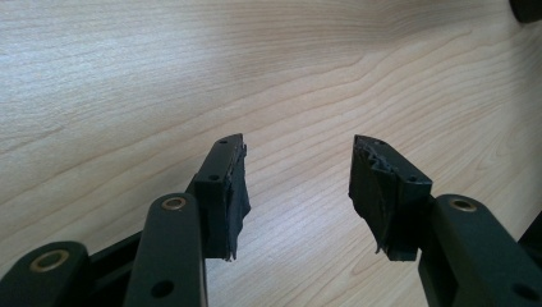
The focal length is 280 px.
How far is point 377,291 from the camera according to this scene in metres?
0.195

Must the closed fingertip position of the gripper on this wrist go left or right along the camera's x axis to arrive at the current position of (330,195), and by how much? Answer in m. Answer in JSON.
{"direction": "right", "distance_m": 0.025}

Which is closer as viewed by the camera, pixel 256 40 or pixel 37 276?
pixel 37 276

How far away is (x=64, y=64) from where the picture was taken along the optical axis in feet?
0.312

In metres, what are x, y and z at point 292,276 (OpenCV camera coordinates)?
(0.012, 0.068, 0.153)

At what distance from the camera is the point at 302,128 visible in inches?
6.00

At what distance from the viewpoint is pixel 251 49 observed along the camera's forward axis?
134 millimetres

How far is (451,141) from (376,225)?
0.203 metres

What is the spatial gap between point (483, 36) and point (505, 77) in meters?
0.065

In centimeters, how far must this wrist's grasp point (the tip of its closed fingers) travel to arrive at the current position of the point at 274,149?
3.3

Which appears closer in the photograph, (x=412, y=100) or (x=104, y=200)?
(x=104, y=200)

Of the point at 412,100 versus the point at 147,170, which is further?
the point at 412,100

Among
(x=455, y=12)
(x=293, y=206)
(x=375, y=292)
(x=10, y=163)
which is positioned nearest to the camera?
(x=10, y=163)

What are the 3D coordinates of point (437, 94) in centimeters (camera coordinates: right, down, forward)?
(13.6, -4.9, 22.5)

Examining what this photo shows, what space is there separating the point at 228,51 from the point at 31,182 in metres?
0.090

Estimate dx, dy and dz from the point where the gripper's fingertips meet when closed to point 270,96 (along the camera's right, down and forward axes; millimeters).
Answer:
(-10, -31, 29)

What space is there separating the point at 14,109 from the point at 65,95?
0.015 m

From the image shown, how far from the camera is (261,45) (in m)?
0.137

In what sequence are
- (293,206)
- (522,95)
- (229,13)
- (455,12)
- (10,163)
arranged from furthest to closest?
(522,95)
(455,12)
(293,206)
(229,13)
(10,163)

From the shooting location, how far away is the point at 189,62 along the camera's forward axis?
0.388 feet

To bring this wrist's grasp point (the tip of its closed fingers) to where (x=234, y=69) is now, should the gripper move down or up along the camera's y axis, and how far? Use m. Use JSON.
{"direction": "up", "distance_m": 0.041}

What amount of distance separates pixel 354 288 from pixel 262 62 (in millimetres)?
153

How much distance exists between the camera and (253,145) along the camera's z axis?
13.7 centimetres

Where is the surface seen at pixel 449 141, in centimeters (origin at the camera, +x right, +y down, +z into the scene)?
(15.4, -1.1, 23.8)

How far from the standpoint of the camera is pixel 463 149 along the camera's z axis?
0.253 metres

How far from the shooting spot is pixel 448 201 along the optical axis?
7.0 centimetres

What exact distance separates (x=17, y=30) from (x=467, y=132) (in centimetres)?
31.2
